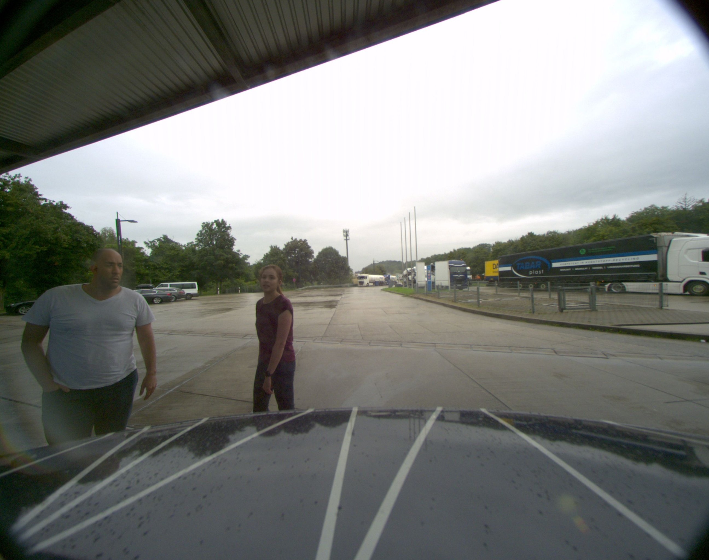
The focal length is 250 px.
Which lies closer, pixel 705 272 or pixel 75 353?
pixel 75 353

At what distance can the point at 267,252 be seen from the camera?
54715 millimetres

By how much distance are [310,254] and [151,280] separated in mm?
30934

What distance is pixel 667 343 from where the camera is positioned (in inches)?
221

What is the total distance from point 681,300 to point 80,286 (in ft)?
74.2

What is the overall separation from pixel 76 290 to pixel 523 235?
220 feet

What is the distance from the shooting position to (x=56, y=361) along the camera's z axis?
4.75 ft

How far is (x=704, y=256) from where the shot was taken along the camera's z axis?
47.9 ft

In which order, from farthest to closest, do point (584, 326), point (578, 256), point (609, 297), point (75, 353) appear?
1. point (578, 256)
2. point (609, 297)
3. point (584, 326)
4. point (75, 353)

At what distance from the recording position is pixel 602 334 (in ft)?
21.1

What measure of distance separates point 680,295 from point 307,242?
56.7 m

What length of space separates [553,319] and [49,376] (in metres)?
10.8

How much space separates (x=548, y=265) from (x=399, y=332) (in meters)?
23.2

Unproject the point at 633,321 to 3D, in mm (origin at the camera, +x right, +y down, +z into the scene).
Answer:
(8302, 1152, 7442)

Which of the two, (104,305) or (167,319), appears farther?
(167,319)

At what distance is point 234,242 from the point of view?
44798 millimetres

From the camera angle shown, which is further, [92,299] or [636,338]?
[636,338]

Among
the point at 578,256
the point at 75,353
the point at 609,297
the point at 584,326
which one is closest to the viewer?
the point at 75,353

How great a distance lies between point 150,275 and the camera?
3685cm

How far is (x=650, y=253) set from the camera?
1650 centimetres

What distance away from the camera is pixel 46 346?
1455mm

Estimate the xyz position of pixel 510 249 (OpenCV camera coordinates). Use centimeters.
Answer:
(3375, -716, 5426)

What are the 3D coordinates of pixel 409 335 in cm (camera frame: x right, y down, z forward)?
(160, 154, 734)
